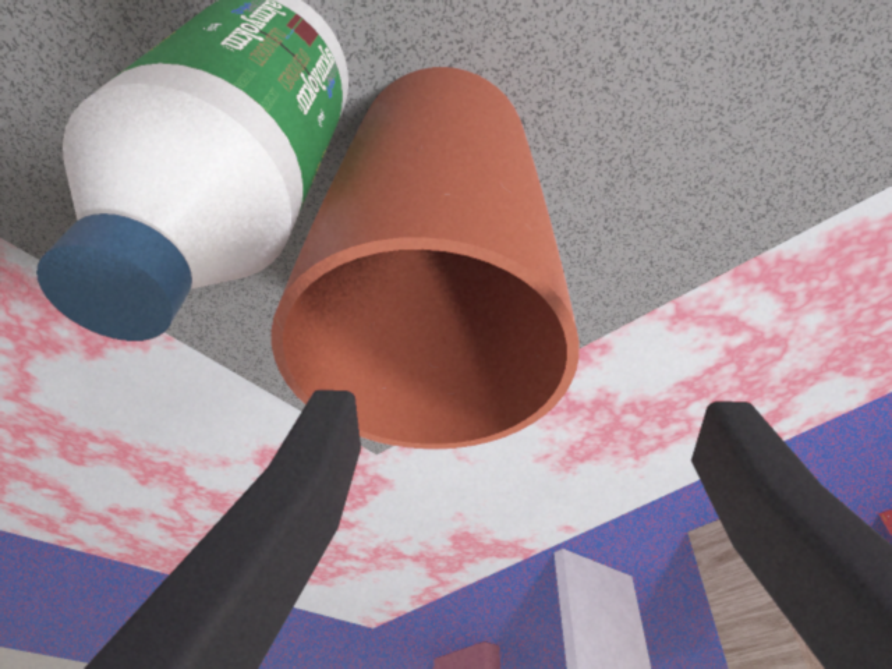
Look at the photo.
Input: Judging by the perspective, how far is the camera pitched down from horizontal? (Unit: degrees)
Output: 45
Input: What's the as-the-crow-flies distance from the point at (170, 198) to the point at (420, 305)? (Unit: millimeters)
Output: 123
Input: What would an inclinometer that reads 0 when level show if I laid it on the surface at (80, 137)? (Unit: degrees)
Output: 57
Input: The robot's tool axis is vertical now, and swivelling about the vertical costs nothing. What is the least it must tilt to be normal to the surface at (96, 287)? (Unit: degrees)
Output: 0
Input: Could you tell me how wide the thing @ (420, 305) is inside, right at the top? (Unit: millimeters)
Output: 85
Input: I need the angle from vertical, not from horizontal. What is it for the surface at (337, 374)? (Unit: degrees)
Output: 1
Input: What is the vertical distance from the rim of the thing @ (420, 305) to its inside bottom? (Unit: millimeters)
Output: 135
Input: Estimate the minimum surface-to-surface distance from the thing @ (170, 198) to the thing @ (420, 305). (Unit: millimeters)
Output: 5
